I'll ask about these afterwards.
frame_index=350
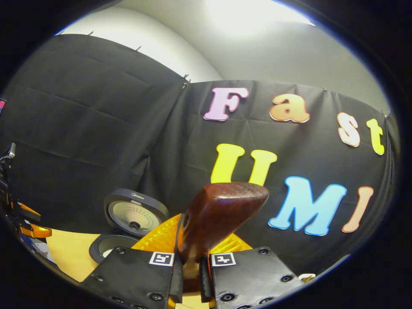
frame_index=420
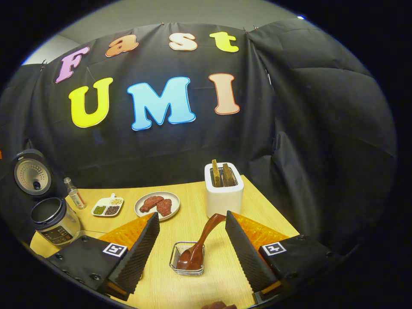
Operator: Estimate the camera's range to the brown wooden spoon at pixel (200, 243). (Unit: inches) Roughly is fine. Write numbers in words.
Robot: ten inches
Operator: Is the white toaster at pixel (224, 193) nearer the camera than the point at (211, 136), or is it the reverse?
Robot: the white toaster at pixel (224, 193)
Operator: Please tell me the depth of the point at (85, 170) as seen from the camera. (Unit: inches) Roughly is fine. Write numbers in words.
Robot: twenty-five inches
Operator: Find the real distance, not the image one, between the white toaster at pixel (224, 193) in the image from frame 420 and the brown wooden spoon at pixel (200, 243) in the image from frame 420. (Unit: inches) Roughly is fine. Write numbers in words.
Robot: eight inches
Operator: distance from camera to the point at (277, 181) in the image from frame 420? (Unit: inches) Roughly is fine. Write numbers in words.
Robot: thirty-four inches
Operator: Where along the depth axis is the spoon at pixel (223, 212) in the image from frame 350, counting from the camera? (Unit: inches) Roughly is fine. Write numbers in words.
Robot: two inches
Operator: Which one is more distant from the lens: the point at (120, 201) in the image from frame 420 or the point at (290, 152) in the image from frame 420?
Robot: the point at (290, 152) in the image from frame 420
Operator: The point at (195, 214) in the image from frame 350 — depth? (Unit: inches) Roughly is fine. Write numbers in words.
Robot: two inches
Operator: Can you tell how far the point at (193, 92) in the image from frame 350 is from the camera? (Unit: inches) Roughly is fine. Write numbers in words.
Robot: forty-five inches
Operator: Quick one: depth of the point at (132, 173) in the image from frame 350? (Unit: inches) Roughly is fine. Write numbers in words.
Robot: thirty-seven inches
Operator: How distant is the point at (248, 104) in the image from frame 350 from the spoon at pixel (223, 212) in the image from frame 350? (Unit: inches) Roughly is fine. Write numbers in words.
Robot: thirty-six inches
